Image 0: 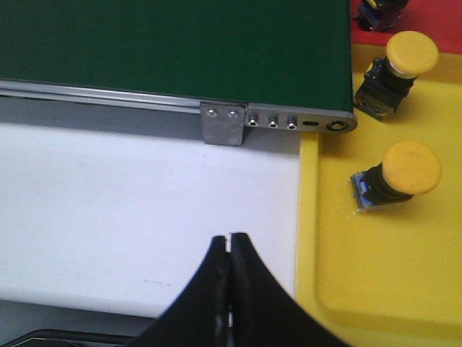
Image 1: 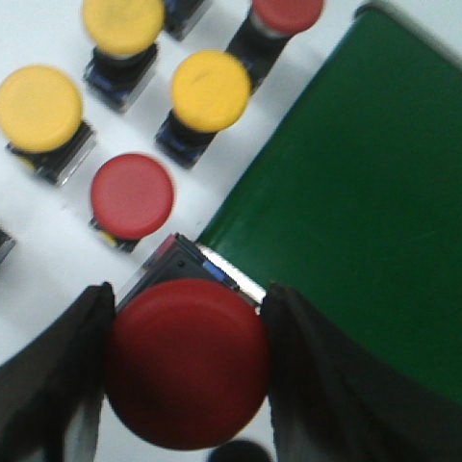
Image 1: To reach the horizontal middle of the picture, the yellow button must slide right.
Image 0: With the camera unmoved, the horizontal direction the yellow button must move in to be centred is left.
